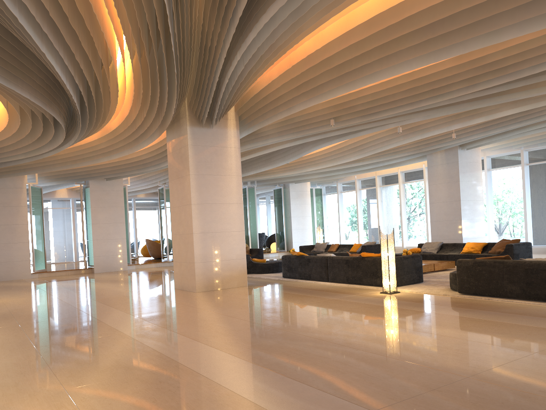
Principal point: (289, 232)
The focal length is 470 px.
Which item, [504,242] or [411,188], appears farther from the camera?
[411,188]

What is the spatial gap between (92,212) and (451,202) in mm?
13022

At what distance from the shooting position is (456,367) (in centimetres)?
388

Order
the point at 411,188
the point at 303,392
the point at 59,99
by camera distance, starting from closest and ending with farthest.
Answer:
the point at 303,392 → the point at 59,99 → the point at 411,188

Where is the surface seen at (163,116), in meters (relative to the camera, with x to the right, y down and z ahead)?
(-2.71, -2.51, 10.21)

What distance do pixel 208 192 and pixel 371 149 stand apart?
6532 mm

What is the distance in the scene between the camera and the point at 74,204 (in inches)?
973

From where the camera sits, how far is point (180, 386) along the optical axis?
3.78 meters

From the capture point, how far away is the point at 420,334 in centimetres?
511

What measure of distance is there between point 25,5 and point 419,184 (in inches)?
668

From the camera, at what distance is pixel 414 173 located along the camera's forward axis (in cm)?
2008

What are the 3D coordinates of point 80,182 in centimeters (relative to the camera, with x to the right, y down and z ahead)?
(-839, -201, 1901)

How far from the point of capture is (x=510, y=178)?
1658 cm

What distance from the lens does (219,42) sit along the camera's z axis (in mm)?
6216

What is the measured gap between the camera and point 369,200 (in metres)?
22.4

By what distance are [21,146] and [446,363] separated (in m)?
11.7

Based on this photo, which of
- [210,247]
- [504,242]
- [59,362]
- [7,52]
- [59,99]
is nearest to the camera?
[59,362]

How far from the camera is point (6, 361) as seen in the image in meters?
4.90

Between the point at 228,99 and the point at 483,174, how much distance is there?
38.9 feet

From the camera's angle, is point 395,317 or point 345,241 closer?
point 395,317

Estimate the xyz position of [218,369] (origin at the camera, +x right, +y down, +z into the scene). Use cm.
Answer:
(-63, 122, 419)

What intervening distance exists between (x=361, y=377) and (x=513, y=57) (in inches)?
245

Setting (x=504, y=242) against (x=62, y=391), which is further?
(x=504, y=242)
